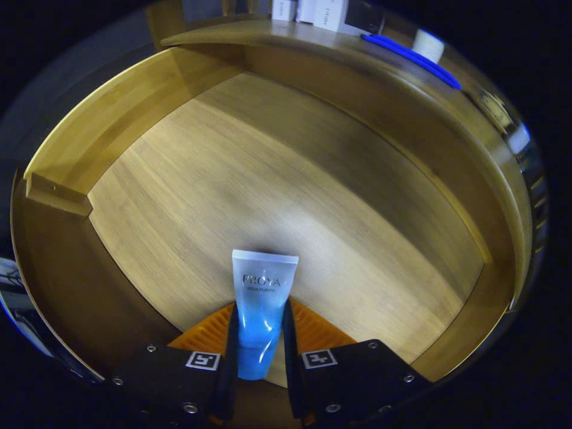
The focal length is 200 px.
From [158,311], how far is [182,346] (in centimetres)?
8.1

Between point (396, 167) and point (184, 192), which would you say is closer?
point (184, 192)

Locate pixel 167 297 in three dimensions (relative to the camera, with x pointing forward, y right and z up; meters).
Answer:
(0.126, -0.096, -0.079)

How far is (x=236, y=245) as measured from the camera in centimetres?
14.6

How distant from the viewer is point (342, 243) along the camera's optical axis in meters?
0.157

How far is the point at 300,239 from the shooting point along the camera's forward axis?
15.4 cm

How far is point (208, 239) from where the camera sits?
0.475ft

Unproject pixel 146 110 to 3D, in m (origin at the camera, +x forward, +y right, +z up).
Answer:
(0.141, -0.145, 0.134)

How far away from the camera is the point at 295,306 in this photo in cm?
12.4

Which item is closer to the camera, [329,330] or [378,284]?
[329,330]

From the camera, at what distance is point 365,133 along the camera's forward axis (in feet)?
0.644

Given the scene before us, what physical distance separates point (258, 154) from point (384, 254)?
0.510 feet

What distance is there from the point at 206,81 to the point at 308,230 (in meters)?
0.239

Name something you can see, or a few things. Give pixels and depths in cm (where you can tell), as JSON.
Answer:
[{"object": "blue cosmetic tube", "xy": [261, 310], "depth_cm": 11.6}, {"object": "open drawer", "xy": [290, 179], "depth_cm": 16.8}, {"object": "tabletop", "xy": [325, 44]}]

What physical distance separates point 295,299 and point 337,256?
2.04 inches

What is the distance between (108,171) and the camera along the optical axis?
145 mm

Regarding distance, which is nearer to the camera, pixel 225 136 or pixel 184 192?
pixel 184 192

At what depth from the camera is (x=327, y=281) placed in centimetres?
14.7
